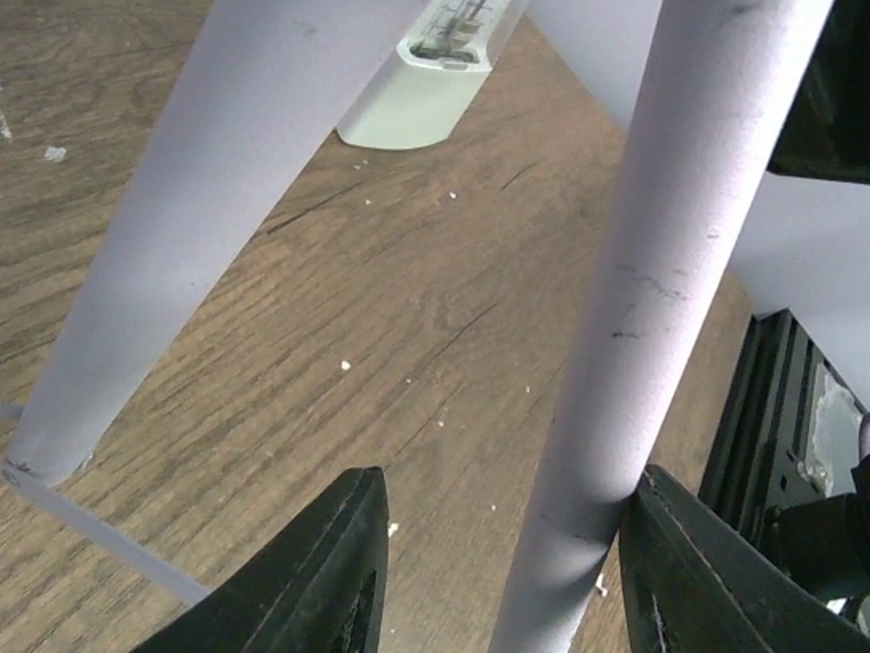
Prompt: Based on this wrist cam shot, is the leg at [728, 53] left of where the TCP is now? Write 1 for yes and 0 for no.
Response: 0

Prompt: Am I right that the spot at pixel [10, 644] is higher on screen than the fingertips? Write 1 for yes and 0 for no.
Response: 0

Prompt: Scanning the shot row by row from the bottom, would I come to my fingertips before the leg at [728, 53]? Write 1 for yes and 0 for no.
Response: 1

